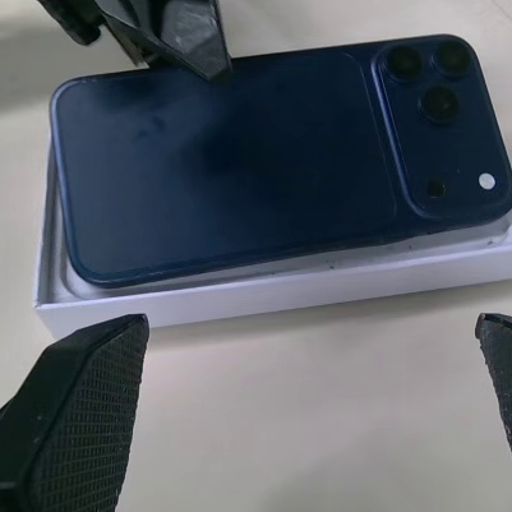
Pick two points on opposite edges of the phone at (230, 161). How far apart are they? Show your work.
True size ≈ 15.8 cm
Edges: (59, 188), (496, 121)
Size in the image = sqrt((496 - 59)^2 + (188 - 121)^2) = 442 px
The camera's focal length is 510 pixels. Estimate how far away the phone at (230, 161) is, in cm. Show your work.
Distance from the camera = focal length * true size / size in the image = 510 * 15.8 / 442 = 18.2 cm
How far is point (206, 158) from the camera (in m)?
0.17
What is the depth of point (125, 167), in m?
0.17
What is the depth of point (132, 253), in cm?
16.2
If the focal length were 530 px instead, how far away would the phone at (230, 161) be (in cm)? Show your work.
Distance from the camera = focal length * true size / size in the image = 530 * 15.8 / 442 = 18.9 cm
